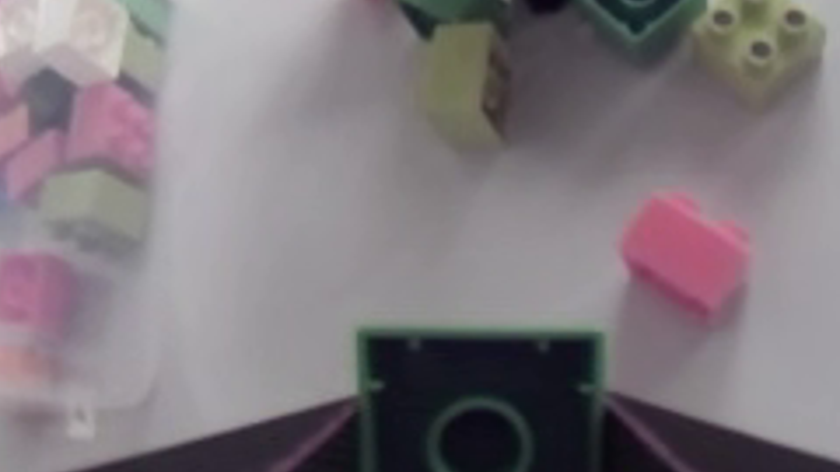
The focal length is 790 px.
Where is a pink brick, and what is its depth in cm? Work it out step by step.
Location: (687, 249)
Opposite edges: (636, 221), (744, 286)
Size in the image = √((744 - 636)² + (286 - 221)²) = 126 px
Actual size ≈ 3.4 cm
Depth = focal length · actual size / size in the image = 790 · 3.4 / 126 = 21.3 cm
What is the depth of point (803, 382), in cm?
21.1
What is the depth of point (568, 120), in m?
0.26
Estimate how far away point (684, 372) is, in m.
0.22
